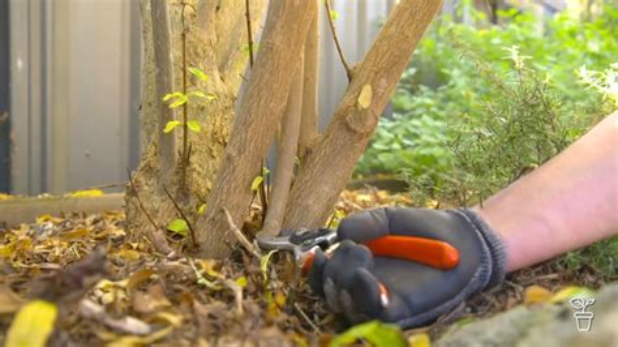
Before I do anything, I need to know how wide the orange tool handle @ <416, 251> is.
The width across the orange tool handle @ <416, 251> works out to 0.022 m.

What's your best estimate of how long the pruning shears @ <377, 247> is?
The real-world length of the pruning shears @ <377, 247> comes to approximately 0.197 m.

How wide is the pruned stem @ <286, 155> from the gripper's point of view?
The real width of the pruned stem @ <286, 155> is roughly 0.019 m.

